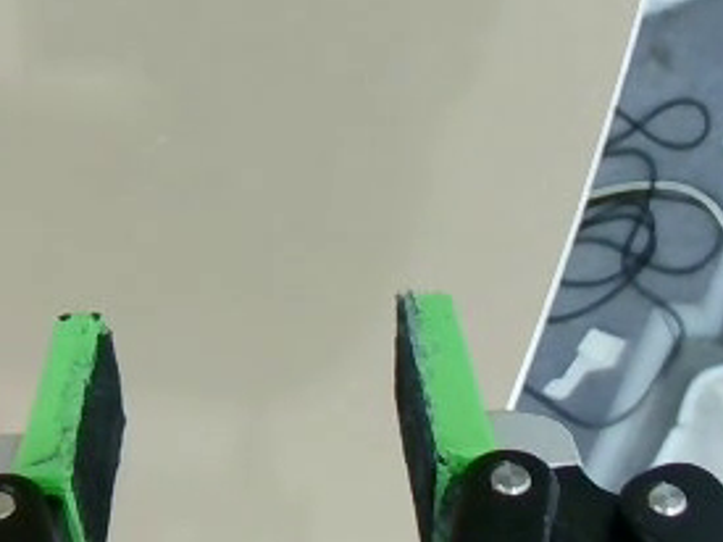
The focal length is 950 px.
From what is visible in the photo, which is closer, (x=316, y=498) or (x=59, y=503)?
(x=59, y=503)

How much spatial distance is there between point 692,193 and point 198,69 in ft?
4.210

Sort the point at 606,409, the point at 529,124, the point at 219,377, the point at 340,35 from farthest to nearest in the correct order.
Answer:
the point at 606,409
the point at 219,377
the point at 529,124
the point at 340,35

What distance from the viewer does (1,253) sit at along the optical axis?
12.45 inches

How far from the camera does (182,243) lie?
0.330 metres

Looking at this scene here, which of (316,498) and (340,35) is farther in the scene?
(316,498)

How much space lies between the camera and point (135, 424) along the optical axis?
369 millimetres

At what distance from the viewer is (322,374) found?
1.232ft

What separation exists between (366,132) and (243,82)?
4.7 centimetres

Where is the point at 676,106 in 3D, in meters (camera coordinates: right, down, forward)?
(0.476, -0.233, 1.358)

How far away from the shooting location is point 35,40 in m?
0.280

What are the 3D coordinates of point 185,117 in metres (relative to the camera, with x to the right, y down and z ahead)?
(-0.058, -0.050, 0.306)

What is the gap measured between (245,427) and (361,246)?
0.093 metres

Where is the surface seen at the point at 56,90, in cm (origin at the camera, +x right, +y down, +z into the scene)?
(-9.8, -5.7, 29.1)

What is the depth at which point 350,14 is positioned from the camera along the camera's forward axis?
30.0 centimetres

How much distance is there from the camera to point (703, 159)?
1.418 meters

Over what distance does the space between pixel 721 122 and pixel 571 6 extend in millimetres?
1186

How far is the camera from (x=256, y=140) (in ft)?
1.038

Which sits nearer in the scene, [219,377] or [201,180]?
[201,180]

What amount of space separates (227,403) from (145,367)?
3.7cm

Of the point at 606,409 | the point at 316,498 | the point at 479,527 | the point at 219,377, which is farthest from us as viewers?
the point at 606,409

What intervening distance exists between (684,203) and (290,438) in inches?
47.28

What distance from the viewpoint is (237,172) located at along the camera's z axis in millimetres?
320
